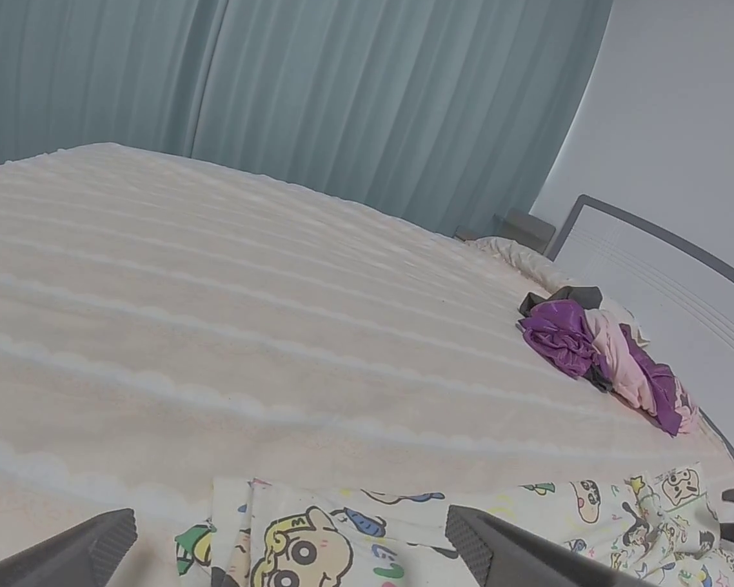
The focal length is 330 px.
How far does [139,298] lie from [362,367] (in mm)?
200

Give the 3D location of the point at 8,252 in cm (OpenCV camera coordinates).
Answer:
(-33.9, -5.9, 21.0)

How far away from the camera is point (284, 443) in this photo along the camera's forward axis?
6.93 inches

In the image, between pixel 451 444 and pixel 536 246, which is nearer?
pixel 451 444

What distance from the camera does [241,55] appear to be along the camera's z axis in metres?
1.17

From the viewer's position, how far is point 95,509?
91 millimetres

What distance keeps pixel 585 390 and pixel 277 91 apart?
144.1cm

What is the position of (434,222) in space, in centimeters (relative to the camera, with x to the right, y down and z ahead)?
(34.6, -36.4, 174.6)

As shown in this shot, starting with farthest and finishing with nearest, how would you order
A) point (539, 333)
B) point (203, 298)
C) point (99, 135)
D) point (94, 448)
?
1. point (99, 135)
2. point (539, 333)
3. point (203, 298)
4. point (94, 448)

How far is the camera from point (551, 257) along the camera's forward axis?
1633mm

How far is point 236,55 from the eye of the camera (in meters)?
1.16

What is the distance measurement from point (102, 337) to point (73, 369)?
0.04 metres

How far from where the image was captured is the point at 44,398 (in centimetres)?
12.0

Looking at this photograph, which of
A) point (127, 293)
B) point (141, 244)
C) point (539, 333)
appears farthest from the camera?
point (539, 333)

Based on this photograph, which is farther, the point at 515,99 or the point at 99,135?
the point at 515,99

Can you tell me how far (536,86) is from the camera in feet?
5.16

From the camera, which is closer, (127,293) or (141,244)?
(127,293)

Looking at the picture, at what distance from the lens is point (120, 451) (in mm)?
121

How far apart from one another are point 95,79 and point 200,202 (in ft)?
3.77

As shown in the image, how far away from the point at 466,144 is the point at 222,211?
1417 millimetres

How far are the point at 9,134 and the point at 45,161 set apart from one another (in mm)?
992

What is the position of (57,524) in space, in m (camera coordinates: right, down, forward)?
(-0.121, 0.090, 0.075)

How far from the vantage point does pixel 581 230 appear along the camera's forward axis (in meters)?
1.51
